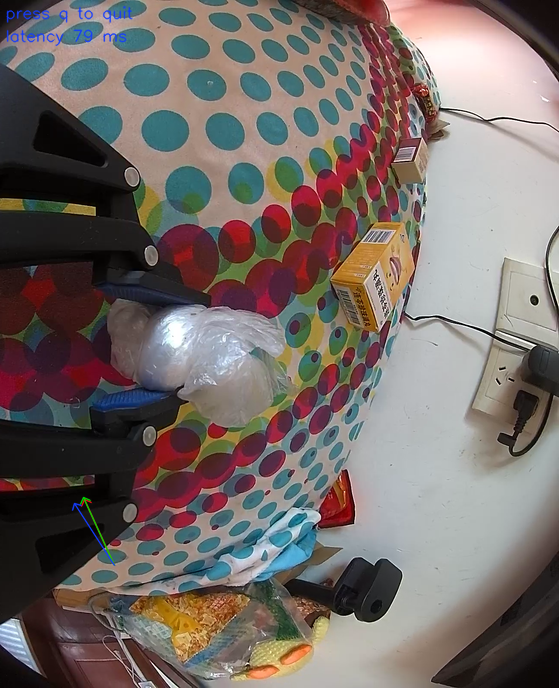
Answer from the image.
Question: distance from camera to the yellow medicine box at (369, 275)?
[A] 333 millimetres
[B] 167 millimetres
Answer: B

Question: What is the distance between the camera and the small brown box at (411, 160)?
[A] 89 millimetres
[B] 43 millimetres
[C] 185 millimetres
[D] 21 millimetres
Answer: C

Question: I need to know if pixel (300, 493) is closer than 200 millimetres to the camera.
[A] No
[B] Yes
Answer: A

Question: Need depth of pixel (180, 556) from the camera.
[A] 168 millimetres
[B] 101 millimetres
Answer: A

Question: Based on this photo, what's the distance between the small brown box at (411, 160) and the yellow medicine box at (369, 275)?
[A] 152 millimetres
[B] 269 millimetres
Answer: A

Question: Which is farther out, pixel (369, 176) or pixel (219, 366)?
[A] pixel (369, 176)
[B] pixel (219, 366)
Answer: A

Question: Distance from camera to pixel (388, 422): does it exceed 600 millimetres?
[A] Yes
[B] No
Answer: B

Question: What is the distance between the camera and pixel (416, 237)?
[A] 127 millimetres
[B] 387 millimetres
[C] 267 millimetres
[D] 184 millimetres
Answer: C

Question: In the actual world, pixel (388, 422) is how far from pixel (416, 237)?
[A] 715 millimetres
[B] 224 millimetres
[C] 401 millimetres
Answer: B

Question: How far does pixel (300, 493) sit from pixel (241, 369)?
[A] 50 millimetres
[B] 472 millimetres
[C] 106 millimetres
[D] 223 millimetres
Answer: D

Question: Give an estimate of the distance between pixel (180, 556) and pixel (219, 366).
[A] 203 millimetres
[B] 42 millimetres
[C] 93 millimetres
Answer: A

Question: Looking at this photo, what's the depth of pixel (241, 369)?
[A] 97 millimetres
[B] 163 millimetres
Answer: A

